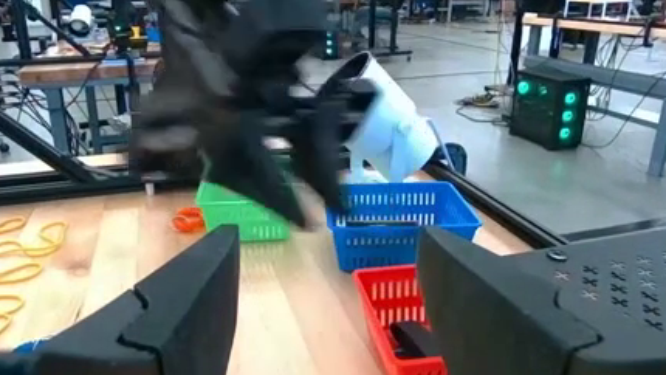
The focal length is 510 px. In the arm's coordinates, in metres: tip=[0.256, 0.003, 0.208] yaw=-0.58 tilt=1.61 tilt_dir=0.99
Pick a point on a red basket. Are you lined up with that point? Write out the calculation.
Red basket: pixel (391, 296)
Where the gripper would land if lowered straight down: below the image
Gap right in the image ≈ 0.071 m
Gap up in the image ≈ 0.266 m
Image right, in the arm's axes = (cos(yaw), sin(yaw)) = (cos(-0.58), sin(-0.58)) = (0.836, -0.548)
Image up, in the arm's axes = (-sin(yaw), cos(yaw)) = (0.548, 0.836)
Move = gap right · image right + gap up · image up = 0.071 · (0.836, -0.548) + 0.266 · (0.548, 0.836) = (0.205, 0.183) m
New position = tip + move = (0.256, 0.003) + (0.205, 0.183) = (0.461, 0.186) m
Distance to move = √(0.205² + 0.183²) = 0.275 m
Lined up (within 0.02 m)? 0.275 ≥ 0.02, so no
